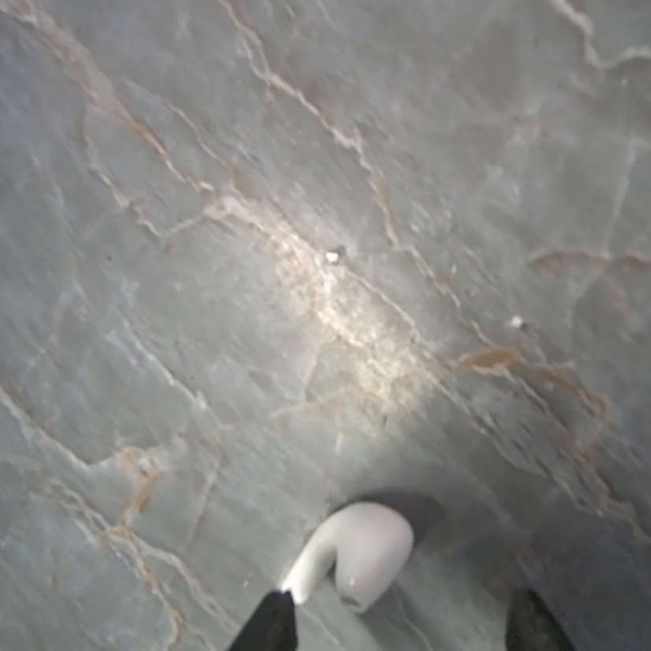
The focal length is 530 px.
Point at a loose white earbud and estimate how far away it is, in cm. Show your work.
Location: (359, 552)
Opposite edges: (311, 535), (389, 586)
Apparent span = sqrt((389 - 311)^2 + (586 - 535)^2) = 93 px
Real span ≈ 1.7 cm
Depth = focal length * real span / apparent span = 530 * 1.7 / 93 = 9.7 cm
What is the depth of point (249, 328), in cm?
10.2
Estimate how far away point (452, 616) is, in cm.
10.0
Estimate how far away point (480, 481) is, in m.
0.094
